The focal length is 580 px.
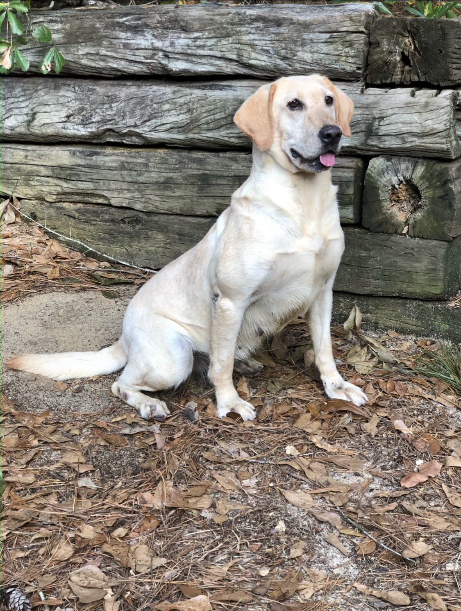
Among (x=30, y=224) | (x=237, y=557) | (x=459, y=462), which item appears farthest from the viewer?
(x=30, y=224)

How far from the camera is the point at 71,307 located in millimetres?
4309

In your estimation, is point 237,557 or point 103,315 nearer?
point 237,557

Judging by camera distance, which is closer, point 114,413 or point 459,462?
point 459,462

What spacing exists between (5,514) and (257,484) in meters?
1.09

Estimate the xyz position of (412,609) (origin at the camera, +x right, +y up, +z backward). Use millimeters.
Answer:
(639, -1066, -2020)

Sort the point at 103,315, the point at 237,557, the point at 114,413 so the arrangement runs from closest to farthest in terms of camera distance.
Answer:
the point at 237,557 < the point at 114,413 < the point at 103,315

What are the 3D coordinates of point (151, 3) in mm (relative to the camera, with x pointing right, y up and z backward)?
(-640, 2456, -4680)

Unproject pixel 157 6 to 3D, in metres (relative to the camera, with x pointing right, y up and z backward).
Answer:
(-0.52, 2.13, -4.09)

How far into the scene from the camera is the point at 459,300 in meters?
3.86

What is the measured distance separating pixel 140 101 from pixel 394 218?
2.02m

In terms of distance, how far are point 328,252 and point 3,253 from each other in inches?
117

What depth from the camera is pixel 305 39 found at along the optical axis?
3.65 m

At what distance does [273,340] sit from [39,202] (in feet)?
8.01

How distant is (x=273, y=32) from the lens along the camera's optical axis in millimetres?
3709

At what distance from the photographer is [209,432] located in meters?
3.04

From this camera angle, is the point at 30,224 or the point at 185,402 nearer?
the point at 185,402

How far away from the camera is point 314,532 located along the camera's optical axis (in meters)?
2.34

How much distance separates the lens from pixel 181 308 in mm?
3395

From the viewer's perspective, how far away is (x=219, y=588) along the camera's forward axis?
6.88ft

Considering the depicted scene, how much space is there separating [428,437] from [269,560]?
46.2 inches

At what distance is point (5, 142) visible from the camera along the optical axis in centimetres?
492

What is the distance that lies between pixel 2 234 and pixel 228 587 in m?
3.75
